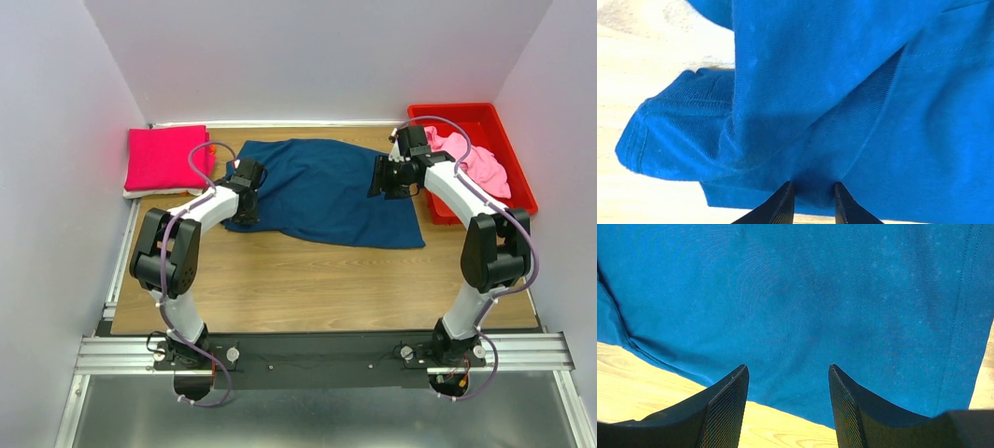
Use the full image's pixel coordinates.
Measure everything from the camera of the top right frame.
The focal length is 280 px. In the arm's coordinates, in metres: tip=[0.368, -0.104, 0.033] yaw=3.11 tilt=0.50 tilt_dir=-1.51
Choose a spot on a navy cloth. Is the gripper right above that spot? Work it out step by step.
Navy cloth: pixel (893, 108)
Where the gripper would land: (812, 188)
Error right in the image ~ 0.041 m
Error up in the image ~ 0.042 m
Image right, in the arm's axes = (cos(yaw), sin(yaw)) = (cos(3.11), sin(3.11)) = (-1.000, 0.032)
Image up, in the arm's axes = (-sin(yaw), cos(yaw)) = (-0.032, -1.000)
Move = error right * image right + error up * image up = 0.041 * (-1.000, 0.032) + 0.042 * (-0.032, -1.000) = (-0.042, -0.041) m
Goal = tip + move = (0.368, -0.104) + (-0.042, -0.041) = (0.326, -0.145) m
Length of the move = sqrt((-0.042)**2 + (-0.041)**2) = 0.059 m
Lined up (within 0.02 m)? 0.059 >= 0.02, so no
